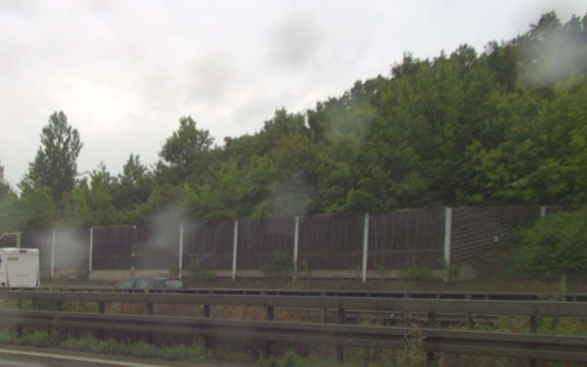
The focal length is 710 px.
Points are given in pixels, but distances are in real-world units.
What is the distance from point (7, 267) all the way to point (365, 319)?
2594 cm

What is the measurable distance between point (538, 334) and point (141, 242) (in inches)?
1496

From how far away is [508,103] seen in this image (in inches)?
1435

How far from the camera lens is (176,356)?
38.7 ft

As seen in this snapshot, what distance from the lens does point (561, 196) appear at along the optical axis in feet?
131

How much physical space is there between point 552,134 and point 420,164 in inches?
235

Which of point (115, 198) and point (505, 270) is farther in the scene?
point (115, 198)

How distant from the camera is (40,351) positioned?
13.4m

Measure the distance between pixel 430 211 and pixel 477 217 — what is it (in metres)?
2.06

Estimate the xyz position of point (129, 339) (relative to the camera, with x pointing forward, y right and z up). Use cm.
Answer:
(1372, -326, -303)

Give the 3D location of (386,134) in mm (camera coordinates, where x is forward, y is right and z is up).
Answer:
(39871, 4667, 2424)

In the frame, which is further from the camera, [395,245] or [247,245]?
[247,245]

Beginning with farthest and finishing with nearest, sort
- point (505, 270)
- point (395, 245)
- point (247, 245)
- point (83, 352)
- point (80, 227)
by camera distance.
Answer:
point (80, 227) → point (247, 245) → point (395, 245) → point (505, 270) → point (83, 352)

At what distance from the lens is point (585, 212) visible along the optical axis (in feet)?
111

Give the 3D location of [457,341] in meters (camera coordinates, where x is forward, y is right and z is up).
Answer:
(10.09, 2.15, -2.08)

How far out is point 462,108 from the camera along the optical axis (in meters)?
38.7

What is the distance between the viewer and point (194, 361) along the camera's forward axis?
11.5 meters

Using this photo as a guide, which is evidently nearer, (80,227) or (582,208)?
(582,208)

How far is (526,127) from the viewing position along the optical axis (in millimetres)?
35584

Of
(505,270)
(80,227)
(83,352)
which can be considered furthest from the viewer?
(80,227)

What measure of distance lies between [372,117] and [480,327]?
29.6 meters

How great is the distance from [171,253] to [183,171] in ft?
38.9

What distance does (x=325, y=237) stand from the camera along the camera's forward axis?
3915 centimetres
